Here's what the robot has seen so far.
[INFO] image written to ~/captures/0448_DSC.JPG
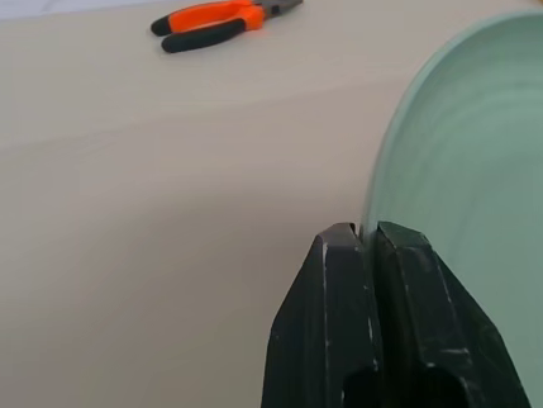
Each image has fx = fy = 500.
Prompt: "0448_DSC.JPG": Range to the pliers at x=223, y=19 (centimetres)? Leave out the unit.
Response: 44.3

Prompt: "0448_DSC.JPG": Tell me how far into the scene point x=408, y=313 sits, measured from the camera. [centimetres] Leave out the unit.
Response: 6.8

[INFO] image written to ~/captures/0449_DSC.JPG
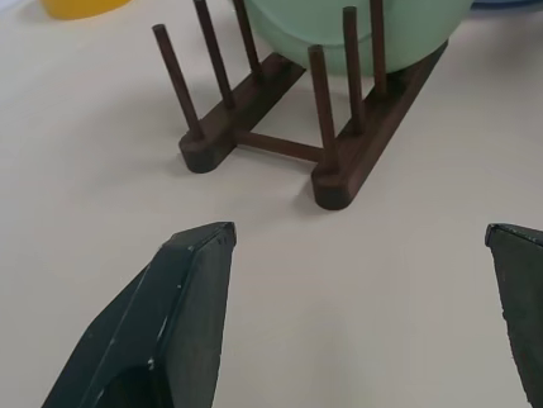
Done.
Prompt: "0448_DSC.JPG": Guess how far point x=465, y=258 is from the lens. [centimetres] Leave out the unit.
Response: 13.0

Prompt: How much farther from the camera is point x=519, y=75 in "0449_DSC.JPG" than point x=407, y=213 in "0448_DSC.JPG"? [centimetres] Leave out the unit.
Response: 19.0

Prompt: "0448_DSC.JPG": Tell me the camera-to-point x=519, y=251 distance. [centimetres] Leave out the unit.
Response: 13.7

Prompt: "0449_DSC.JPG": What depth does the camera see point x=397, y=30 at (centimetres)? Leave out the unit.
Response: 26.8

